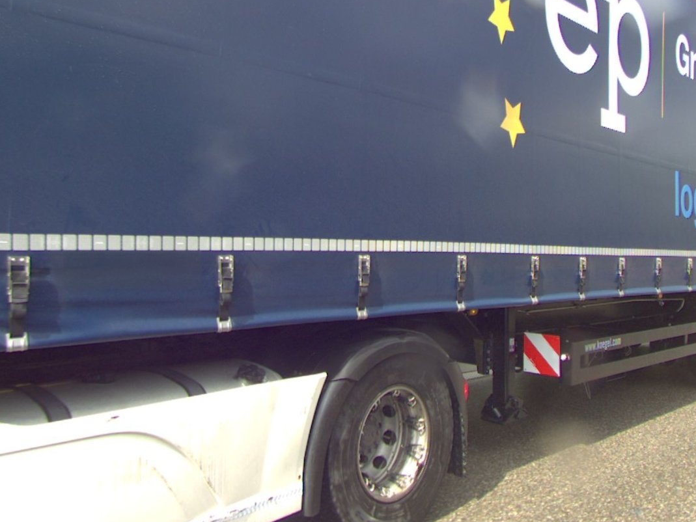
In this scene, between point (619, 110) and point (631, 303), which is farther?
point (631, 303)

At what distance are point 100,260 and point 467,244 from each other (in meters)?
2.09

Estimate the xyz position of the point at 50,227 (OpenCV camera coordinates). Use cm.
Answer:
(-100, -11, 209)

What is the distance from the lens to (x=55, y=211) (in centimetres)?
210

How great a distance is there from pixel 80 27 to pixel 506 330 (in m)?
3.70

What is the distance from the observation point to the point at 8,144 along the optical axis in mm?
2060

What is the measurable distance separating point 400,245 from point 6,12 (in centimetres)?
195

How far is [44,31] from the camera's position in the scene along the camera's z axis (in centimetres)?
202

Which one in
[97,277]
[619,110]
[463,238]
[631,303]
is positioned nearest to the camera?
[97,277]

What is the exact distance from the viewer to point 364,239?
301 centimetres

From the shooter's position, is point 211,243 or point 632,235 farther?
point 632,235

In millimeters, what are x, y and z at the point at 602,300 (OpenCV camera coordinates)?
(2016, 297, 5354)

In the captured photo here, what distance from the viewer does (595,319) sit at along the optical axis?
585 centimetres

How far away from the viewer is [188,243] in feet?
7.75

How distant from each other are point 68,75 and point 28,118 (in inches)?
7.5

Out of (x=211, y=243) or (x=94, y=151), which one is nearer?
(x=94, y=151)

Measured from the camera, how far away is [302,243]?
2751 millimetres

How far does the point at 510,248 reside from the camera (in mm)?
4033

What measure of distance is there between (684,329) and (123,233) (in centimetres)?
560

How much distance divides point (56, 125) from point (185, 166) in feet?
1.66

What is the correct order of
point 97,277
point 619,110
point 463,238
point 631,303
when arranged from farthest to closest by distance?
point 631,303, point 619,110, point 463,238, point 97,277

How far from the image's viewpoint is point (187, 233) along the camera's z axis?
2346 millimetres

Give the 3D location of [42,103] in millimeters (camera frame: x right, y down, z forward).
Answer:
(-1009, -501, 2049)
